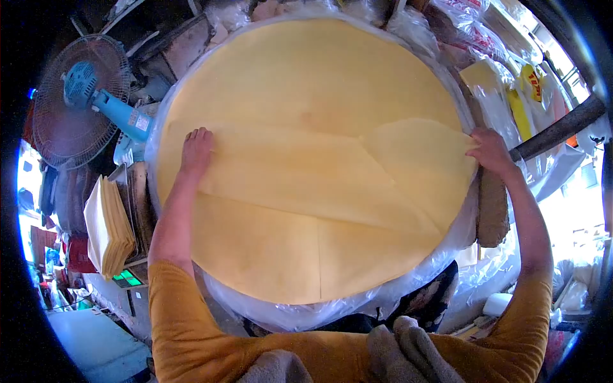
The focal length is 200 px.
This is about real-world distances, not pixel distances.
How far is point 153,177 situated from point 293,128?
39.2cm

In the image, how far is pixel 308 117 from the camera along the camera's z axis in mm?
449

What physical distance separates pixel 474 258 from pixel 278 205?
2.355 feet

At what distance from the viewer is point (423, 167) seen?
414 mm

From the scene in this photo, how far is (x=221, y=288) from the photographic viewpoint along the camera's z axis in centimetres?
34.4

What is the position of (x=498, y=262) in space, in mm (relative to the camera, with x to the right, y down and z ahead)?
(897, 370, 609)

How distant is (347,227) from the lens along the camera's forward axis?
0.402 metres

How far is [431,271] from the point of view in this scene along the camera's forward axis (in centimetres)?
38.5

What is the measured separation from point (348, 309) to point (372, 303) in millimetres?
223

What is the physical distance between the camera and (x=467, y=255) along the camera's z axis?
535 millimetres

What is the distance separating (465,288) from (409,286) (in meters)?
0.566

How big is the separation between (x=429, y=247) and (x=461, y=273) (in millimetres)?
474

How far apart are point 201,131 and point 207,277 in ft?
1.074

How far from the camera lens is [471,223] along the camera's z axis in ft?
1.297

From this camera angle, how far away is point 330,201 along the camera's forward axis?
41.0 centimetres

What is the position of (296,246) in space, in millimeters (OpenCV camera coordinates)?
(-45, 121, 393)

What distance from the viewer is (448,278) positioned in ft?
1.320

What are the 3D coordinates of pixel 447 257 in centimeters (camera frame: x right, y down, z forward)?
(31.4, 16.9, 38.0)
